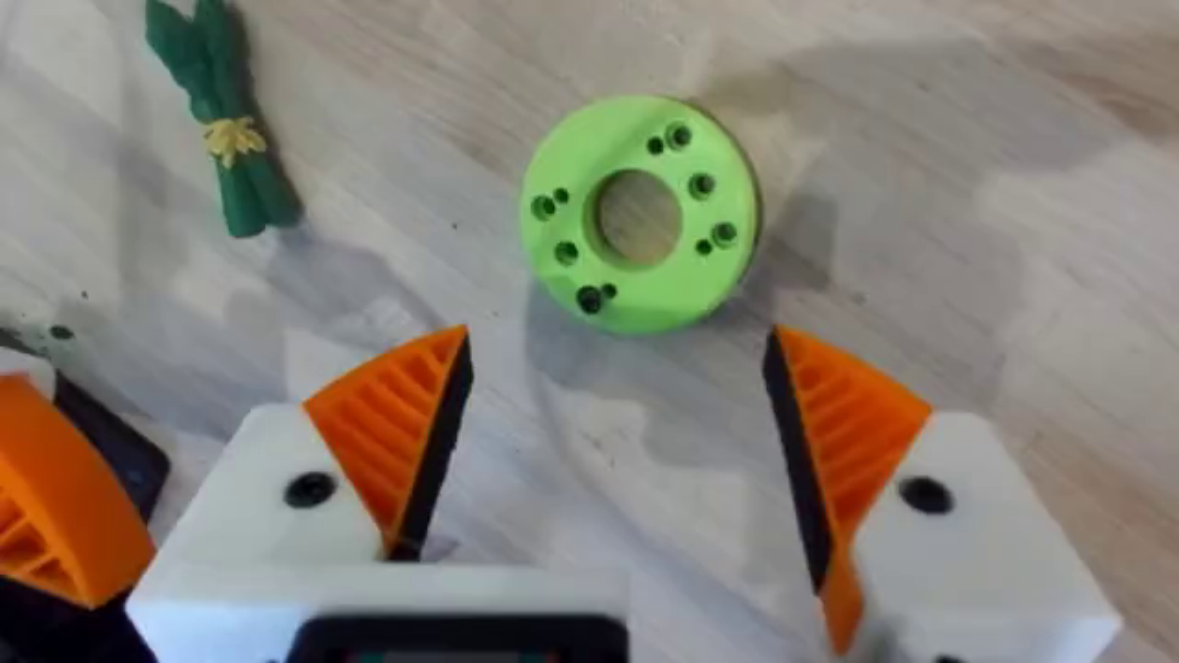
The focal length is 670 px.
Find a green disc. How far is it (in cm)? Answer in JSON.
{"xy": [649, 135], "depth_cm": 23.9}
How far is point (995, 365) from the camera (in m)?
0.25
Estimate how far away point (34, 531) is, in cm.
15.8
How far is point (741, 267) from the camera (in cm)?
24.4
